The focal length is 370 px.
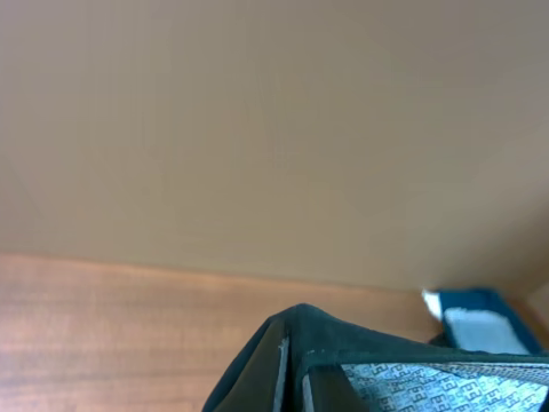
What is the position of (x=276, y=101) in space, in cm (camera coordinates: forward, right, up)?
(57.5, 0.3, 16.2)

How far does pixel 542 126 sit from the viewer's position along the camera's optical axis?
654 millimetres

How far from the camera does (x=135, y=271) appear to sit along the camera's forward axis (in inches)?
30.41

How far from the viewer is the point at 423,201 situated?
2.449ft

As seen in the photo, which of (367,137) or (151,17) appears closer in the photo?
(151,17)

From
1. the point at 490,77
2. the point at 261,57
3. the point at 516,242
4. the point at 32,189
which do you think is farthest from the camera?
the point at 516,242

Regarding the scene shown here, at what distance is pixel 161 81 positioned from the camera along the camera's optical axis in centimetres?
53.8

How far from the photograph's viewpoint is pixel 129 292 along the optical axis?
738 mm

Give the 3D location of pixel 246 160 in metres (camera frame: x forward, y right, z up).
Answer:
(0.638, -0.047, 0.077)

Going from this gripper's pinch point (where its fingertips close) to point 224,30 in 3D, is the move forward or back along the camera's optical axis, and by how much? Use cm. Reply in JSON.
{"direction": "forward", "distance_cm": 40.6}

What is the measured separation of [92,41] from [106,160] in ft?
0.603

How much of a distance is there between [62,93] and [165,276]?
0.403 metres

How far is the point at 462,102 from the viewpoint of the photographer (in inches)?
23.88

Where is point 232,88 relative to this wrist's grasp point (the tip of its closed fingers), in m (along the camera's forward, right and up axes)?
(0.460, -0.066, 0.208)

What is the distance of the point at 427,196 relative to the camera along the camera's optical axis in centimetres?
73.6

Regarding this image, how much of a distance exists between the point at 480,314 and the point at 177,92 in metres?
0.844

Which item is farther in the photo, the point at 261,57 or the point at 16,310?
the point at 16,310

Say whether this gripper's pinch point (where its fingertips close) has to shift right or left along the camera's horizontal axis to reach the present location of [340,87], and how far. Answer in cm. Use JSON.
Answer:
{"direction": "right", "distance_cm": 9.7}

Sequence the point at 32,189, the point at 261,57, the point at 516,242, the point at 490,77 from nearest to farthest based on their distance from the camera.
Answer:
1. the point at 261,57
2. the point at 490,77
3. the point at 32,189
4. the point at 516,242

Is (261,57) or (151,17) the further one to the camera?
(261,57)

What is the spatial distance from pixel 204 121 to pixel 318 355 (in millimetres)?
549

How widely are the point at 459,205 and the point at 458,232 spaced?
0.288 feet

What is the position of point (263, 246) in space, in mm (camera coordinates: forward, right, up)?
(773, -22, -84)

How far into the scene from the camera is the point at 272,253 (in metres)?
0.789

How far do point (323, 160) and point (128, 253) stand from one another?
41.9 cm

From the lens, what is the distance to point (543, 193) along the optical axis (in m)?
0.770

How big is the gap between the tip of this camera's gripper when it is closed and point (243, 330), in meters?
0.674
